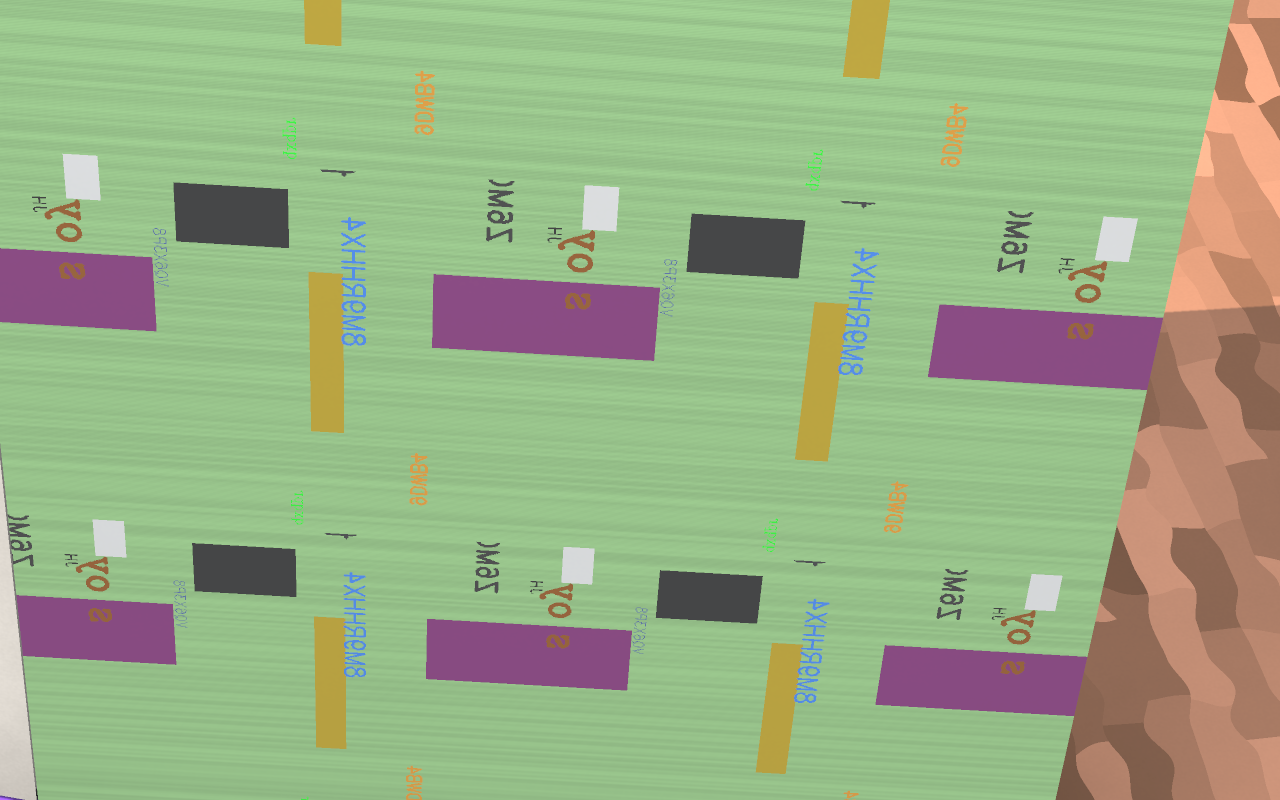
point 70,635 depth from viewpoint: 0.622 metres
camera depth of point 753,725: 0.635 metres
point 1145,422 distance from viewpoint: 0.795 metres
